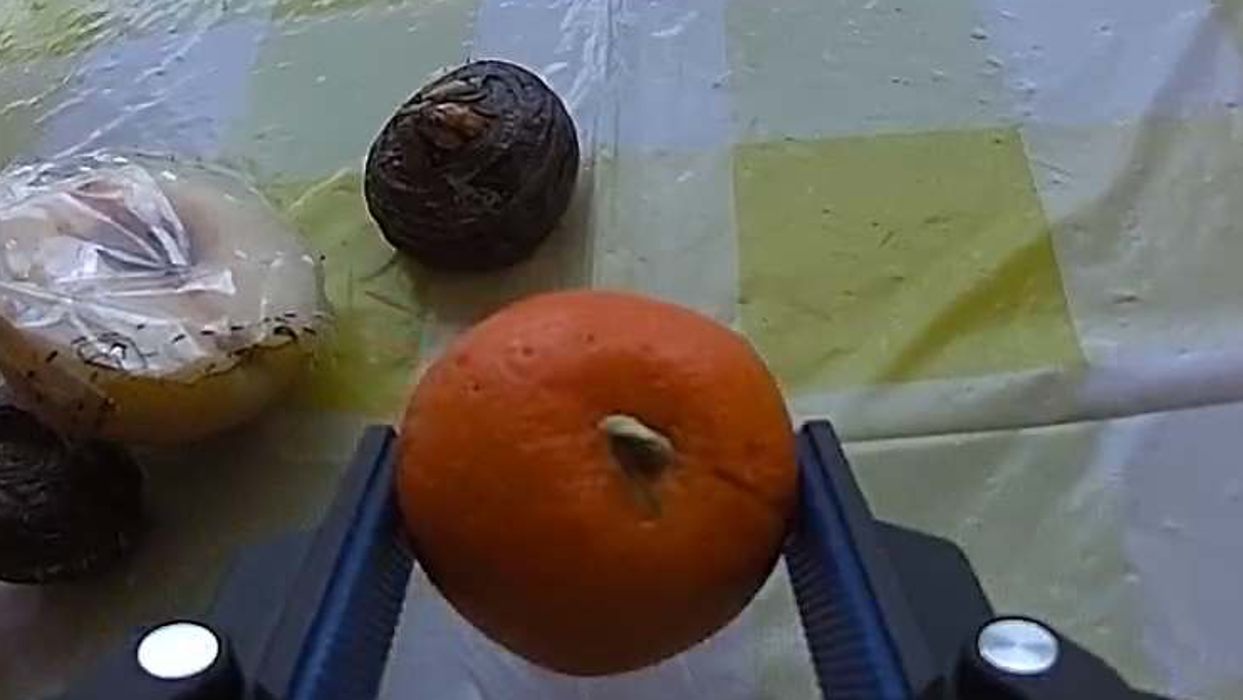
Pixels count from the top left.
1. If a lamp at the camera lit two equally pale objects, which would get less light, the small orange at pixel (592, 470) or the dark round fruit at pixel (472, 175)?
The dark round fruit.
2. Under the rule 'ignore the dark round fruit at pixel (472, 175) unless it is the farther of it and the small orange at pixel (592, 470) from the lens', is the dark round fruit at pixel (472, 175) ignored?
No.
